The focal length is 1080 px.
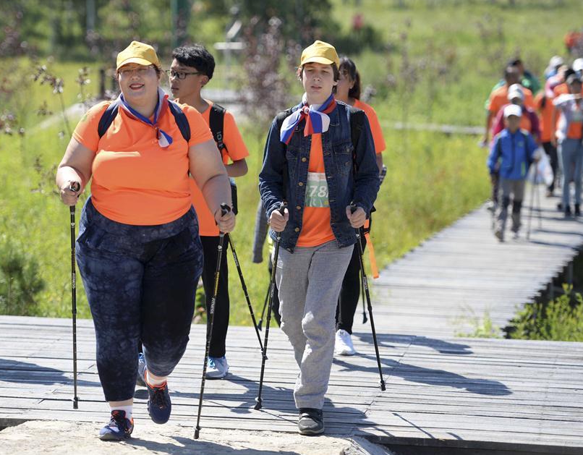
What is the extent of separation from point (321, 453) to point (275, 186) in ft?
4.50

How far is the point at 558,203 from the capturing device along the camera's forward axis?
603 inches

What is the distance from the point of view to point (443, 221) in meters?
15.5

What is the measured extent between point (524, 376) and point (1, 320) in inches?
142

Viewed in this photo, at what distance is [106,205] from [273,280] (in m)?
1.17

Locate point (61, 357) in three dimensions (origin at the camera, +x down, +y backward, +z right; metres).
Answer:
(0.80, -6.67, -1.42)

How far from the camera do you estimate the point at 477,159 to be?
63.8 ft

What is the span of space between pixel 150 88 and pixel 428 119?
21.5 metres

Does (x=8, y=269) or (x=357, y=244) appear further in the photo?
(x=8, y=269)

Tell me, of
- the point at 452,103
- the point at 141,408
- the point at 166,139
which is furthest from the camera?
the point at 452,103

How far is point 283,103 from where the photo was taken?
63.8 feet

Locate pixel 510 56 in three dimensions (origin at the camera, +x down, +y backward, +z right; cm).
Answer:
(-568, -3580, 728)

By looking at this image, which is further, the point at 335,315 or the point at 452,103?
the point at 452,103

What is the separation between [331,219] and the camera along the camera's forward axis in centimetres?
537

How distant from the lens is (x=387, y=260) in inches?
504

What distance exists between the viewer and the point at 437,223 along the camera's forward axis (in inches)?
609

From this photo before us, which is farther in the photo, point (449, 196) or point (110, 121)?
point (449, 196)

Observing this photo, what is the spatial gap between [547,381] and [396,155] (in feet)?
44.7

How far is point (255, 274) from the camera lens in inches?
429

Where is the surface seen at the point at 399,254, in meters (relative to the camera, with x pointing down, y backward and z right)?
(0.34, -13.29, 1.33)

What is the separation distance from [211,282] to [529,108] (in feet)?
24.6

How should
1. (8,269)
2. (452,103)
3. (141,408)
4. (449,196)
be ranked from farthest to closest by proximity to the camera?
(452,103)
(449,196)
(8,269)
(141,408)

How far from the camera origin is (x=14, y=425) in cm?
541
